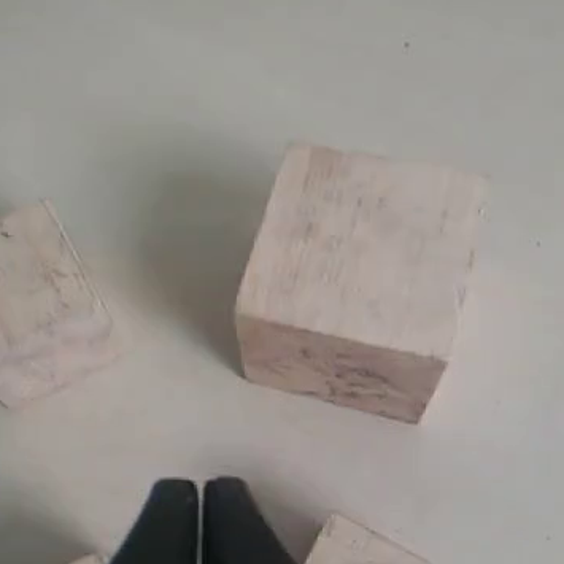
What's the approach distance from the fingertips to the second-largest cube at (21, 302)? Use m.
0.189
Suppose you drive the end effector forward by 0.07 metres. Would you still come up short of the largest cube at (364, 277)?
yes
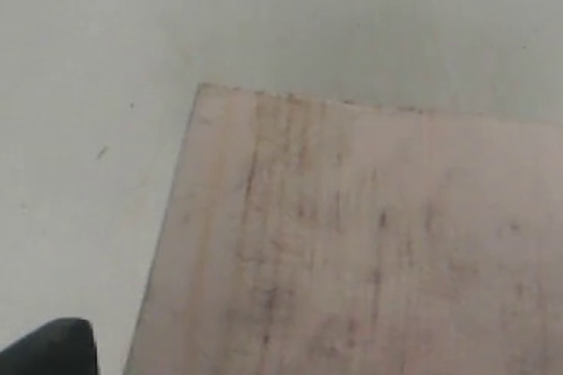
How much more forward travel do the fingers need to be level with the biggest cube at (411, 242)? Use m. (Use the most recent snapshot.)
0.008
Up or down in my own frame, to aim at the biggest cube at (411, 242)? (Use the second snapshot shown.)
up
